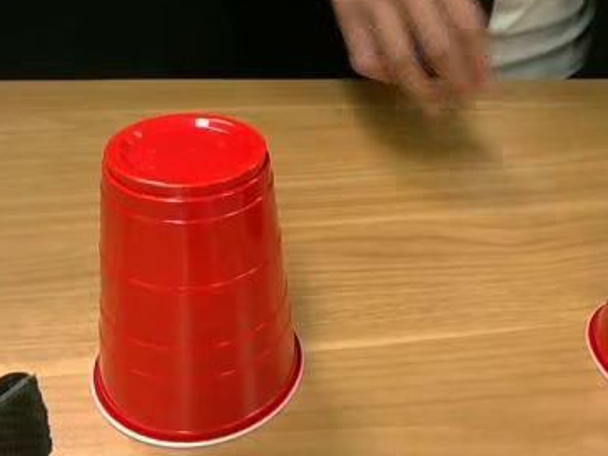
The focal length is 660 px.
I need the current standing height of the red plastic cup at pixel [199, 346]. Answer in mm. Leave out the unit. 113
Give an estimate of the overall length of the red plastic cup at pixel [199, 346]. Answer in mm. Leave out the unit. 135
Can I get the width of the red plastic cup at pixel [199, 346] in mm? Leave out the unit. 73
